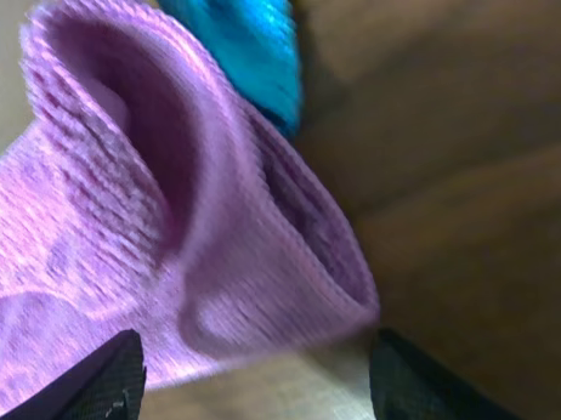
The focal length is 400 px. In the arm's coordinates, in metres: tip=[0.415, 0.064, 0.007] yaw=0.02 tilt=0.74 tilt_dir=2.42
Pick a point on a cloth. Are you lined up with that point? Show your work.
Cloth: at (9, 259)
Where the gripper would land if lowered vertically: (275, 350)
Offset right in the picture ≈ -0.123 m
Offset up in the picture ≈ 0.019 m
Picture right, in the arm's axes = (cos(yaw), sin(yaw)) = (cos(0.02), sin(0.02)) = (1.000, 0.020)
Picture up, in the arm's axes = (-sin(yaw), cos(yaw)) = (-0.020, 1.000)
Move = offset right × picture right + offset up × picture up = -0.123 × (1.000, 0.020) + 0.019 × (-0.020, 1.000) = (-0.123, 0.017) m
New position = tip + move = (0.415, 0.064) + (-0.123, 0.017) = (0.292, 0.081) m
Distance to move = √((-0.123)² + 0.017²) = 0.124 m
Lined up (within 0.02 m)? 0.124 ≥ 0.02, so no
